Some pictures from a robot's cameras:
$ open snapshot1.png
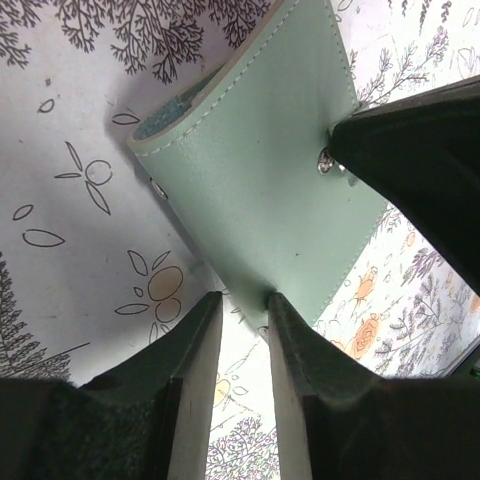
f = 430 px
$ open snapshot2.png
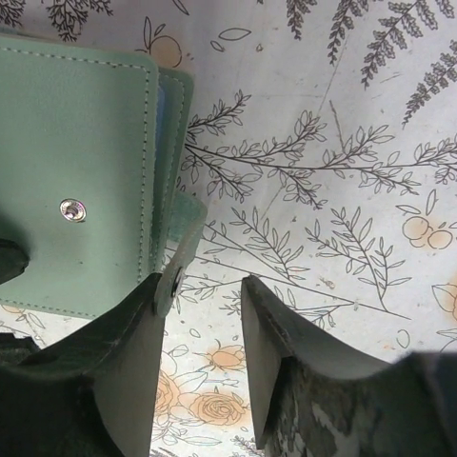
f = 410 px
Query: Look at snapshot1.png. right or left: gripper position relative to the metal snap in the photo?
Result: left
